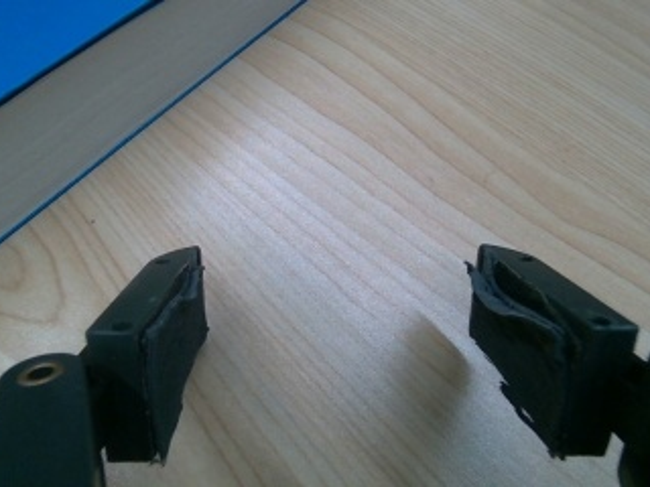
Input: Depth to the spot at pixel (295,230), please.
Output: Looks like 123 mm.
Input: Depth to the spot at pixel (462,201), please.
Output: Looks like 136 mm.
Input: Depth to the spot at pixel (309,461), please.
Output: Looks like 94 mm.
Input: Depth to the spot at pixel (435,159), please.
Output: Looks like 143 mm.
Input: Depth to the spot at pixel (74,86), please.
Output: Looks like 103 mm.
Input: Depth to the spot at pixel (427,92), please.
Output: Looks like 159 mm.
